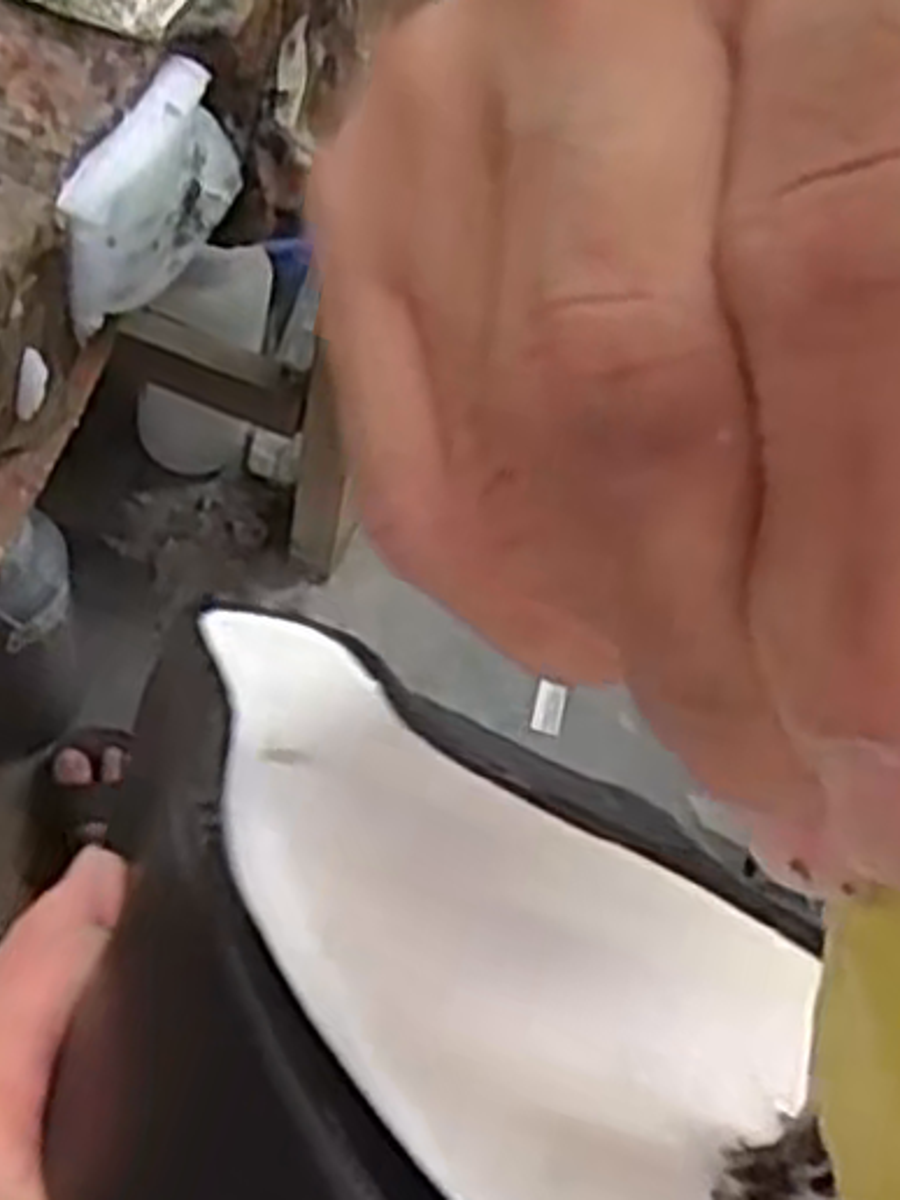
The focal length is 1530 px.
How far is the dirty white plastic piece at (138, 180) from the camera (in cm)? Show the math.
Edge pixels: (190, 58), (78, 339)
Physical size ≈ 10.9 cm
Size in pixels = sqrt((190 - 78)^2 + (339 - 58)^2) = 302 px
Depth = focal length * physical size / size in pixels = 1530 * 10.9 / 302 = 55.2 cm
